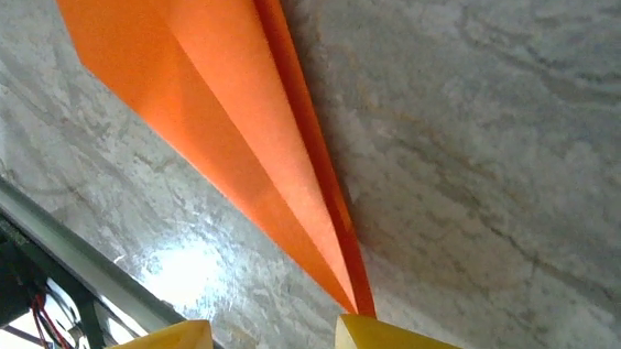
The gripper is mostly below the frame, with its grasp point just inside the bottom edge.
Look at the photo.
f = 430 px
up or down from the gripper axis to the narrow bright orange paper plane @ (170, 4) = Up.
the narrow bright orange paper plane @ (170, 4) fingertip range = 8.4 centimetres.
